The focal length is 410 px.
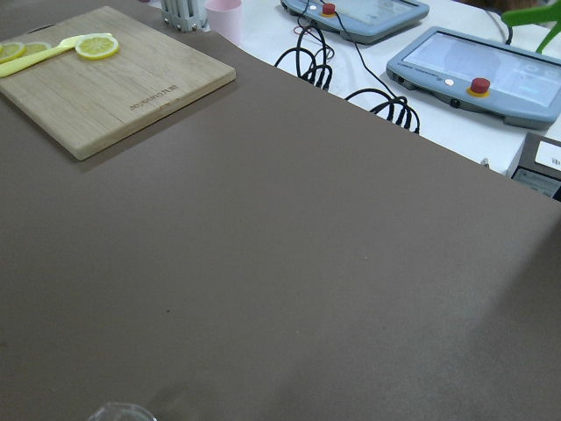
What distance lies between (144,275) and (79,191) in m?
0.14

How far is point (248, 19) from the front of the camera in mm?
950

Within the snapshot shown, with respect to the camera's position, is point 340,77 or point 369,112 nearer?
point 369,112

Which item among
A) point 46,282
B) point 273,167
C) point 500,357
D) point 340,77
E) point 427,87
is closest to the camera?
point 500,357

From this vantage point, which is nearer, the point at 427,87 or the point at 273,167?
the point at 273,167

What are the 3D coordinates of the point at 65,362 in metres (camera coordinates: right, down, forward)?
(-0.161, 0.114, 0.301)

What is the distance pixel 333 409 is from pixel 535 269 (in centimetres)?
21.8

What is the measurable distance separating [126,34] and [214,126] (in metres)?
0.27

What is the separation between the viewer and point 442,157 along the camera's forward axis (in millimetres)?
456

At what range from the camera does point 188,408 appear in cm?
27.9

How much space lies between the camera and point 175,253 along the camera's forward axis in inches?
14.50

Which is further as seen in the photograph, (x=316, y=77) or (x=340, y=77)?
(x=340, y=77)

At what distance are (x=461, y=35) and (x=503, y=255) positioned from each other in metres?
0.62

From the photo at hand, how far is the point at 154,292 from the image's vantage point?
0.34 meters

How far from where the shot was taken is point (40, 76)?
54.4cm

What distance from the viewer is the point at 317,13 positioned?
897 millimetres

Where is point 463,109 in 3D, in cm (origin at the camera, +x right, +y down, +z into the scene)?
(30.8, -16.9, 68.6)

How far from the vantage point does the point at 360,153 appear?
0.46 metres

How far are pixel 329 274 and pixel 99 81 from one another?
40.5 cm

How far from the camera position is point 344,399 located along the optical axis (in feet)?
0.93

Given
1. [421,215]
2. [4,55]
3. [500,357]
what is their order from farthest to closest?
[4,55]
[421,215]
[500,357]

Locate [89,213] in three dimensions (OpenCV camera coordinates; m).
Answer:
(-0.190, 0.004, 0.401)

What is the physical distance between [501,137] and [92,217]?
1.953 feet
